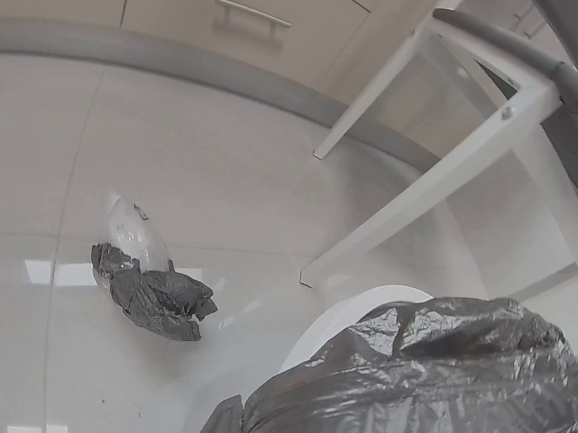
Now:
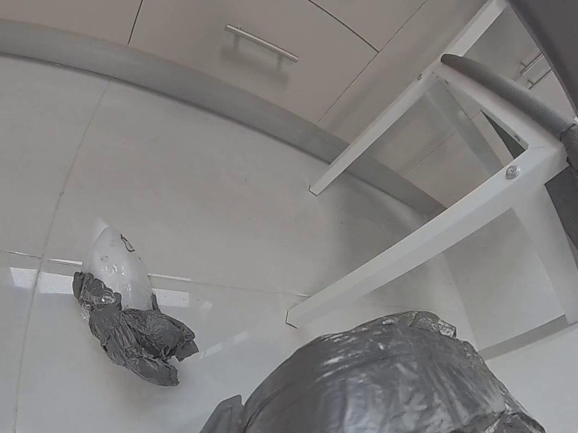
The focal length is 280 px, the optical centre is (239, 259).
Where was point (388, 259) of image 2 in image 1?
[393, 208]
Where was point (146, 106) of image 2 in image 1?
[144, 86]
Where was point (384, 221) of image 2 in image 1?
[391, 183]
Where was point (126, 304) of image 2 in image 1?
[144, 268]
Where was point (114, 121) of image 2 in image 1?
[115, 102]
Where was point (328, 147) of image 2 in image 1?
[328, 111]
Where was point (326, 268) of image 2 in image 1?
[335, 229]
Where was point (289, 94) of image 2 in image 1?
[285, 61]
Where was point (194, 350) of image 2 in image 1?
[213, 308]
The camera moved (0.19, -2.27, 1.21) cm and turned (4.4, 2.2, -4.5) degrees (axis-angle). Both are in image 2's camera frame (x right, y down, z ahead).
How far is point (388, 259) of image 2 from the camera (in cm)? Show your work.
Same point in image 1: (393, 208)
Lens distortion: too large to triangulate
Depth by eye: about 30.3 cm
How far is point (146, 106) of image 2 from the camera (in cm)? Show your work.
Same point in image 1: (144, 86)
Lens distortion: too large to triangulate
Depth by eye: about 53.7 cm
